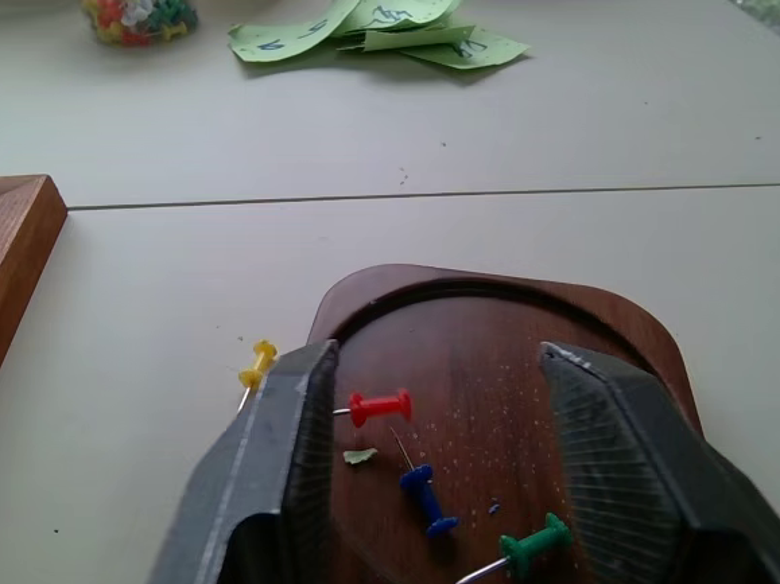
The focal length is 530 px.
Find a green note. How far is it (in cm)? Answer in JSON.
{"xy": [257, 43], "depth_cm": 30.4}
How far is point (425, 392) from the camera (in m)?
0.138
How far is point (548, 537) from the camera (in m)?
0.111
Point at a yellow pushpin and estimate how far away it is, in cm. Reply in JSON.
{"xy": [264, 350], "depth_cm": 15.5}
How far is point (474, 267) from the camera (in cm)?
18.3
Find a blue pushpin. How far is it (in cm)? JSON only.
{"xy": [416, 481], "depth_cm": 12.0}
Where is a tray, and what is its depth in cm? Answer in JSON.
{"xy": [446, 335], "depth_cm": 15.0}
